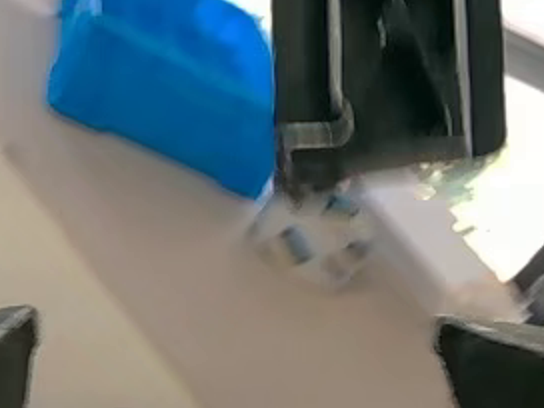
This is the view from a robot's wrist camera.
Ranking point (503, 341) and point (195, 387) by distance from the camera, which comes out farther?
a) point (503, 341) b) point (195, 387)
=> b
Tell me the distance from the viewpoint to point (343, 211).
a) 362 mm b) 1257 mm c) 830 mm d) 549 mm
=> d
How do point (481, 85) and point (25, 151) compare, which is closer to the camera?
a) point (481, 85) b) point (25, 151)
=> a
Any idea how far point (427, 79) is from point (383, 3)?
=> 11 mm
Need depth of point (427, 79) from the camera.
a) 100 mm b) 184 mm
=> a
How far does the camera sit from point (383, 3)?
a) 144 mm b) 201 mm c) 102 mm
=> c
